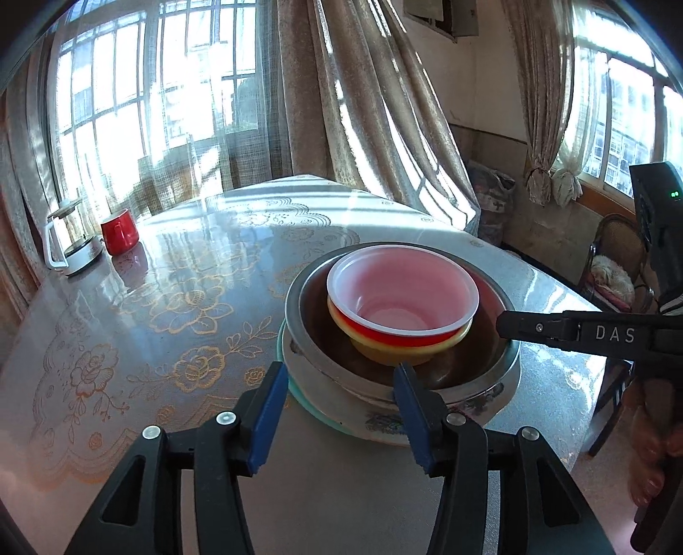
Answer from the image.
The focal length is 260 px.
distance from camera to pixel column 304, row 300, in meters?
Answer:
The depth is 0.191 m.
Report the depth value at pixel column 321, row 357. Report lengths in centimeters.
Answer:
Around 14.6 cm.
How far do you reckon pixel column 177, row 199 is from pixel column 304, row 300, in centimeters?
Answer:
I'd say 101.2 cm.
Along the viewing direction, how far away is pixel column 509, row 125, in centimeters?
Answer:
About 141.3 cm from the camera.
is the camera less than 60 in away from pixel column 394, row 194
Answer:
Yes.
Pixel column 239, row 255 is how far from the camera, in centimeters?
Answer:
It's about 39.4 cm away.
